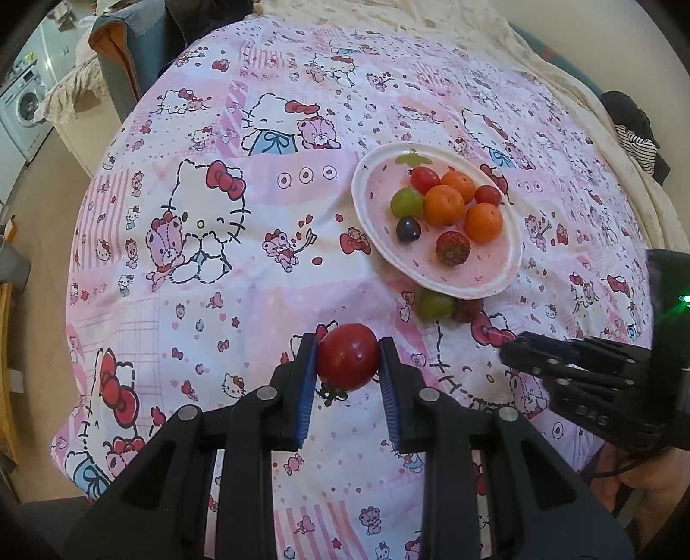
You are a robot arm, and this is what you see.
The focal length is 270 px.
In camera coordinates, the round glossy red tomato located at (348, 356) has a depth of 106 mm.
In this photo, of the spot at pixel (432, 424) and the spot at pixel (449, 328), the one closer to the camera is the spot at pixel (432, 424).
Of the spot at pixel (354, 412) and the spot at pixel (308, 122), the one with the larger depth is the spot at pixel (308, 122).
